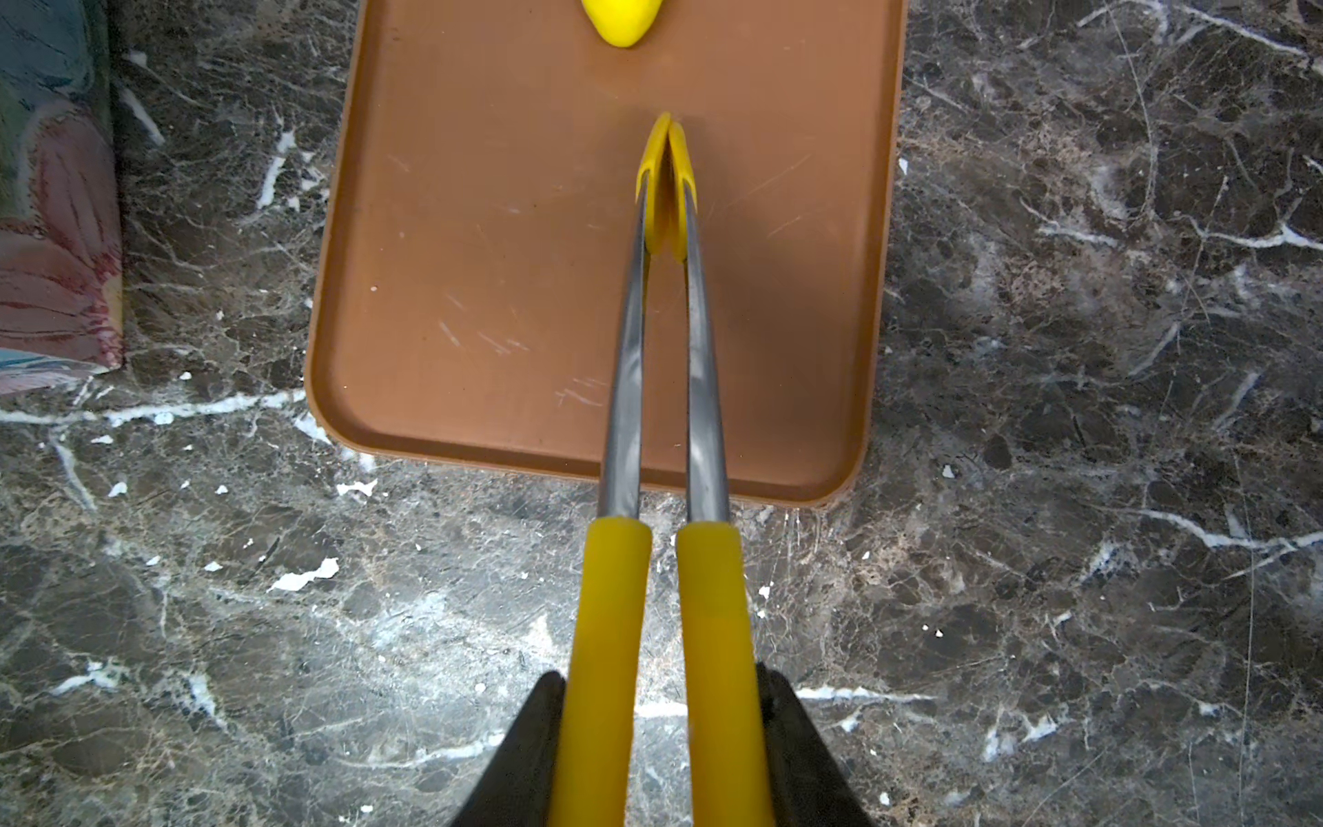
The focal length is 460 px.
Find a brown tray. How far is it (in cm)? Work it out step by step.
Location: (498, 113)
Opposite edges: (333, 199), (883, 255)
Span in pixels = √((883 - 333)² + (255 - 199)²) = 553 px
Actual span ≈ 27.7 cm
Depth = focal length · actual span / span in pixels = 460 · 27.7 / 553 = 23.0 cm
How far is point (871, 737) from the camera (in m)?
0.24
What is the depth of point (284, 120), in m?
0.23
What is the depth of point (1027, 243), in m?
0.26
